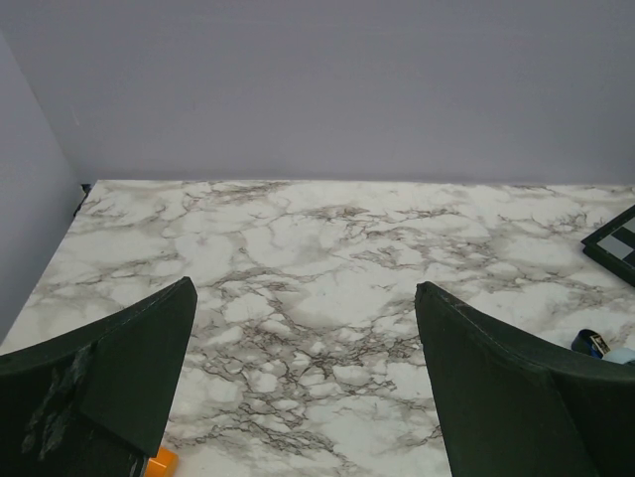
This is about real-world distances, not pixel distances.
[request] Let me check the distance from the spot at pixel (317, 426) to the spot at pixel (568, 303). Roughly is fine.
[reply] 357 mm
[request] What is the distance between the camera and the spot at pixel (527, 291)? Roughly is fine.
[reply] 505 mm
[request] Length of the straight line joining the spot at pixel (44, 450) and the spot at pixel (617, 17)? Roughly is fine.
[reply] 692 mm
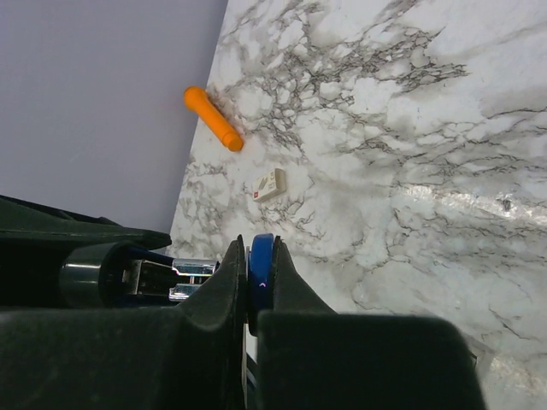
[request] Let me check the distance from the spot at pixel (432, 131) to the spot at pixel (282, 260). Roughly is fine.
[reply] 245 mm
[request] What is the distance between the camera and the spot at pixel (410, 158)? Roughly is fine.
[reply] 314 mm
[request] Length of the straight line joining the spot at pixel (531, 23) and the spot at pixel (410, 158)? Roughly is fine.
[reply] 131 mm
